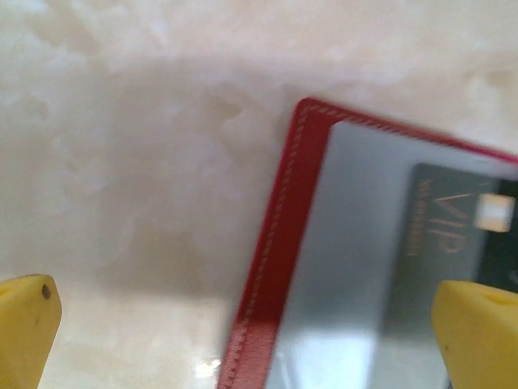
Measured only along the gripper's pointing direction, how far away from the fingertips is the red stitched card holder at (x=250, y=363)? 1.6 cm.
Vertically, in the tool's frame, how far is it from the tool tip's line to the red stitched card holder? Go 4.8 cm down.
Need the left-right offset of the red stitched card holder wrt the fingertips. Just about 0.2 cm right.
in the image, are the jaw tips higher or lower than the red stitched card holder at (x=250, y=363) In the image, the jaw tips appear higher than the red stitched card holder at (x=250, y=363).
